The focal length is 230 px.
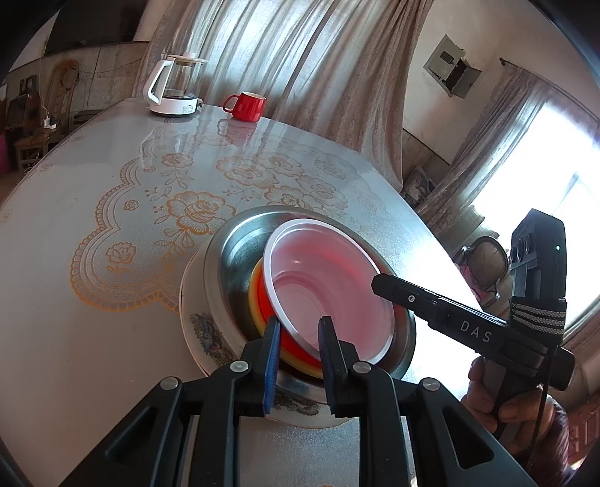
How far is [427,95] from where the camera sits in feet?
5.557

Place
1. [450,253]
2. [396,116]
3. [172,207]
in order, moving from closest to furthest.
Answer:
[172,207] < [396,116] < [450,253]

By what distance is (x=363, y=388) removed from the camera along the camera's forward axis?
68 mm

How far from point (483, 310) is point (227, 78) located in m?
2.737

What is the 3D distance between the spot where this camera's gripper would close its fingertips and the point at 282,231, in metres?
0.061

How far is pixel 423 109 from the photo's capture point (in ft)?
6.025

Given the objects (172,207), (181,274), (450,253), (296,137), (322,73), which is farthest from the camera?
(450,253)

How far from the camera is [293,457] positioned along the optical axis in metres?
0.128

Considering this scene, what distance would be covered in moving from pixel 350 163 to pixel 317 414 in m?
0.732

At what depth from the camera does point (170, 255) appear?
203 millimetres

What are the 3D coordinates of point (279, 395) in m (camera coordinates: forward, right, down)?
(0.129, -0.012, 0.085)

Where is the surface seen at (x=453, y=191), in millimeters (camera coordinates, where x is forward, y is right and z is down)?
(1939, 1635, -739)

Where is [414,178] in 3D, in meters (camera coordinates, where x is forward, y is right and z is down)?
(2.359, 1.389, -0.986)

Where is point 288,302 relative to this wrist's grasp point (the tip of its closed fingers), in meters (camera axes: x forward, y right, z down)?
(0.046, -0.007, -0.003)

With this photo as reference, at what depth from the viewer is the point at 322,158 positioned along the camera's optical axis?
1.992 feet

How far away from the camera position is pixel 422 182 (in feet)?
7.575

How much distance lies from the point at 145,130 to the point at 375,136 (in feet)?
5.943

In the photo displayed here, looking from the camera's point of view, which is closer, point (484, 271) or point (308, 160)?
point (308, 160)

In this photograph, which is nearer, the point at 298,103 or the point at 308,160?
the point at 308,160

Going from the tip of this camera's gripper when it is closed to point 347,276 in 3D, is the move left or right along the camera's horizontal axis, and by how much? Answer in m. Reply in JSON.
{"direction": "right", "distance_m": 0.042}

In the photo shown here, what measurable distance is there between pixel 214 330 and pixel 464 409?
0.145 m

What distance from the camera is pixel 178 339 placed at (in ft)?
0.515

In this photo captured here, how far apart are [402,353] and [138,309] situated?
21.2 centimetres

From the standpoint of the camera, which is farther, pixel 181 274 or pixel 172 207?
pixel 172 207

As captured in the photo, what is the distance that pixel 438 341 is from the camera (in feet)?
0.984

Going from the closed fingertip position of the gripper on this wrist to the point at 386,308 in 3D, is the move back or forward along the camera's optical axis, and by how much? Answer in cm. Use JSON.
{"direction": "forward", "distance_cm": 4.0}

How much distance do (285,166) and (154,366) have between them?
1.424 ft
